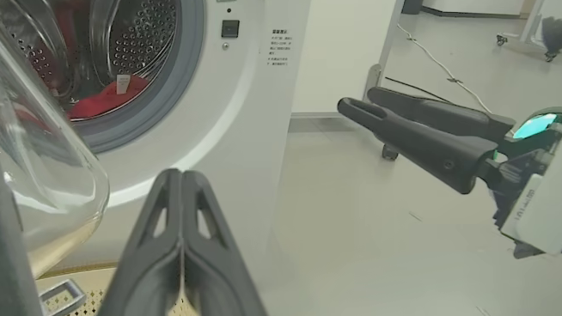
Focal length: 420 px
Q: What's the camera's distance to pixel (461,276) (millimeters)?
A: 884mm
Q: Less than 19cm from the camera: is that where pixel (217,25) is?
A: no
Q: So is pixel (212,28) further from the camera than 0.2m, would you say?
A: yes
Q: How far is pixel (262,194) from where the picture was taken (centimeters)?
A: 60.5cm
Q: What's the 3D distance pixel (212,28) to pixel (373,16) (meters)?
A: 0.802m
